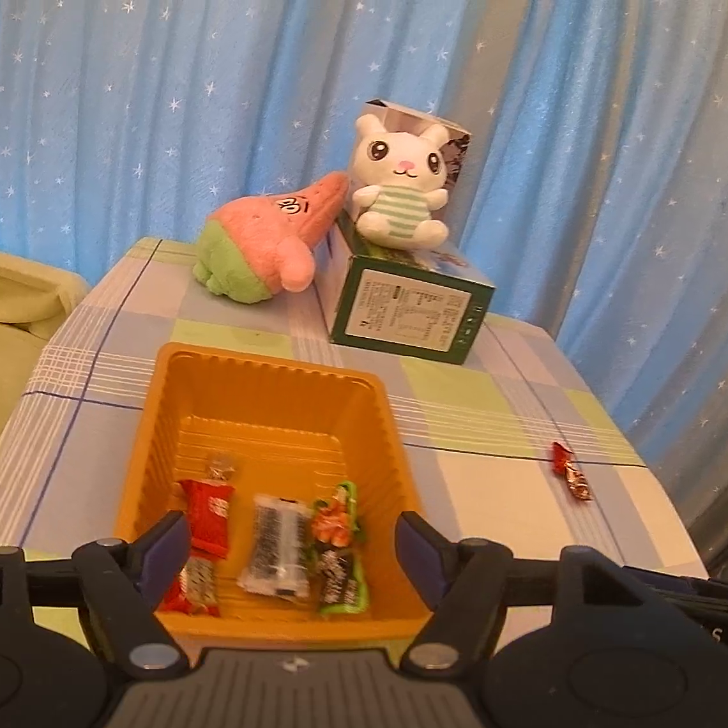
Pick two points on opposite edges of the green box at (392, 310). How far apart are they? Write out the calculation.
True size ≈ 14.0 cm
Opposite edges: (380, 351), (411, 251)
Size in pixels = √((411 − 380)² + (351 − 251)²) = 105 px
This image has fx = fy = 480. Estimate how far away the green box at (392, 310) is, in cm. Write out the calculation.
Distance = focal length × true size / size in pixels = 480 × 14.0 / 105 = 64.0 cm
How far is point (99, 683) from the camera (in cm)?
5.2
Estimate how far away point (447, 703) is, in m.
0.05
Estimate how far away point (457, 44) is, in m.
0.63
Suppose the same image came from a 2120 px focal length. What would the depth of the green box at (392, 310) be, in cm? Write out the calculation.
Distance = focal length × true size / size in pixels = 2120 × 14.0 / 105 = 282.7 cm
